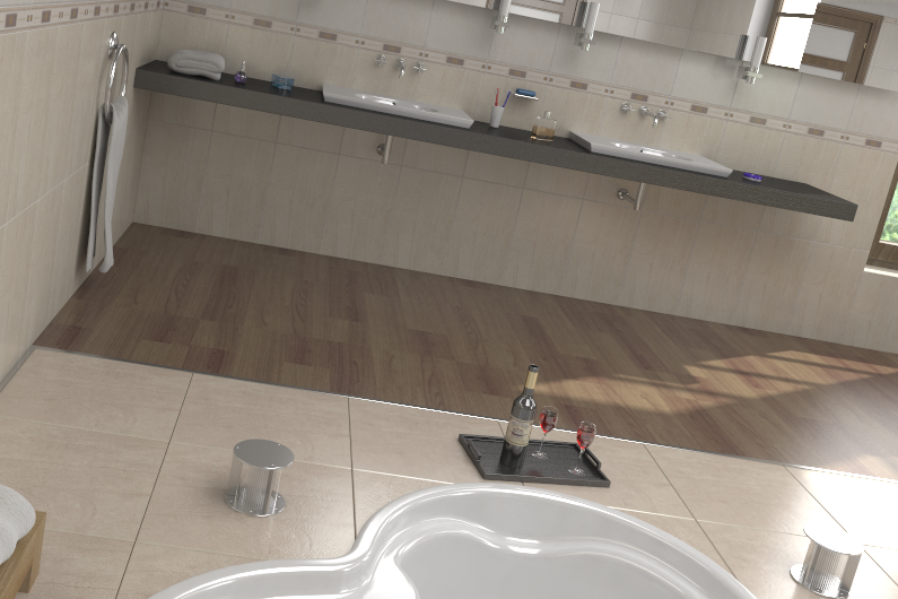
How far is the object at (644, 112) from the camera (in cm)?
472.5
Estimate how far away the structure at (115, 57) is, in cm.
358.0
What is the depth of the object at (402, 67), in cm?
459.2
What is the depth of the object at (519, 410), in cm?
294.2
